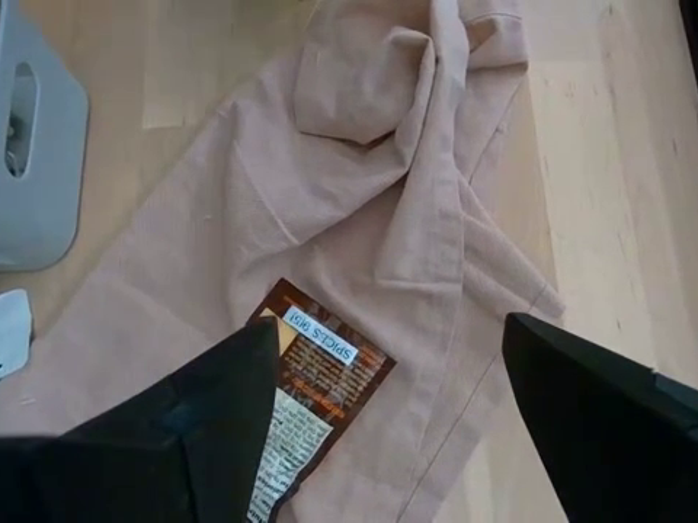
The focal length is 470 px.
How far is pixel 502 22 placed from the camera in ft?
0.865

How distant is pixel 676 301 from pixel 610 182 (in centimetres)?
7.5

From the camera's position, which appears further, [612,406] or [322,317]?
[322,317]

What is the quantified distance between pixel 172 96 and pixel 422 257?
18.5 centimetres

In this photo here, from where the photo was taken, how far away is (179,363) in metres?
0.256

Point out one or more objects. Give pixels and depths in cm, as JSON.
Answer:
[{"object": "beige-pink cloth", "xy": [374, 191], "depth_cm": 24.6}, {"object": "orange-brown spice packet", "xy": [309, 392], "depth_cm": 24.0}]

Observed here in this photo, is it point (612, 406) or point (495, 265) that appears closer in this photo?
point (612, 406)

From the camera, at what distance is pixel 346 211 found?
0.810 feet

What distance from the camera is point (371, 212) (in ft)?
0.849

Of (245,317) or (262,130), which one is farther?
(262,130)

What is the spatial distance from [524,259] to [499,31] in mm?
130

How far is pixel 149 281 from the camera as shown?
266mm

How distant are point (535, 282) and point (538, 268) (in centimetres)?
2.4

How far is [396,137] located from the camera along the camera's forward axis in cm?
25.1

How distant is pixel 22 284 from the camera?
0.271 metres

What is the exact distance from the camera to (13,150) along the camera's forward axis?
0.826 feet

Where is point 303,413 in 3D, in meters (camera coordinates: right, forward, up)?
(-0.023, 0.239, -0.077)

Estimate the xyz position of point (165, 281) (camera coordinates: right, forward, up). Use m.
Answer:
(-0.104, 0.266, -0.011)
